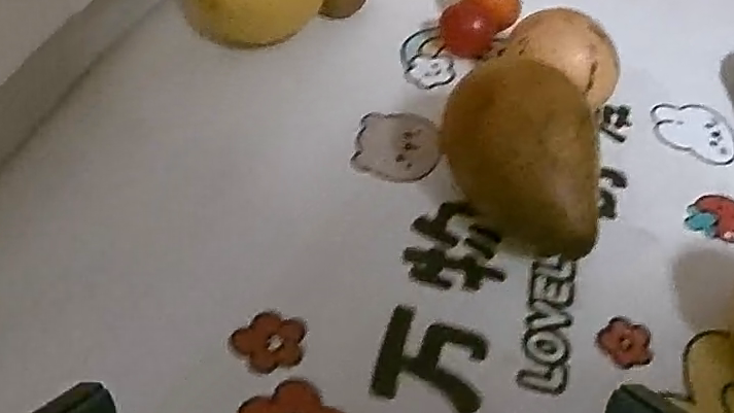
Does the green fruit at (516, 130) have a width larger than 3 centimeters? Yes
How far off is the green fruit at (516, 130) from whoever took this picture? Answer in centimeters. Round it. The camera is 23 centimeters from the green fruit at (516, 130).
